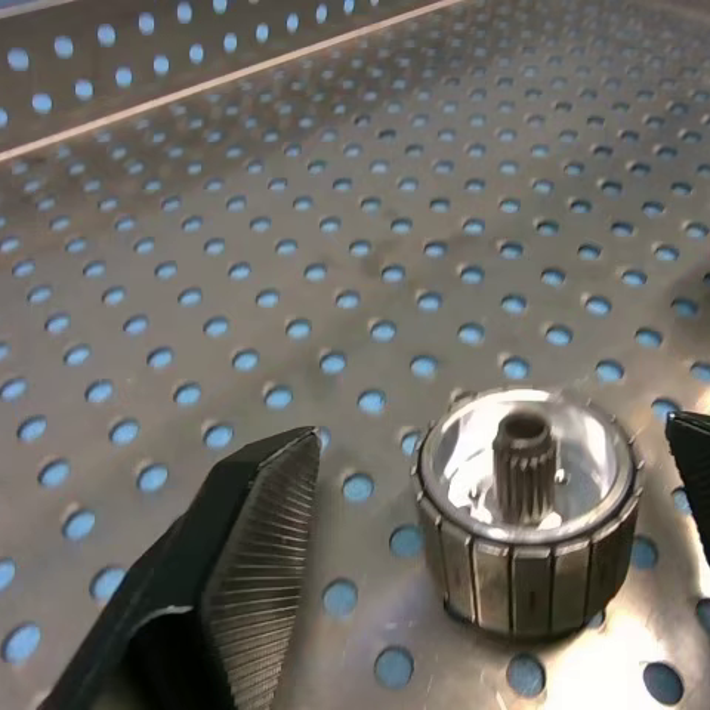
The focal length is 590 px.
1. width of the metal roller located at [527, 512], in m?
It's about 0.033 metres across.
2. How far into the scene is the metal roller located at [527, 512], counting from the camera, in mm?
Somewhere near 89 millimetres.
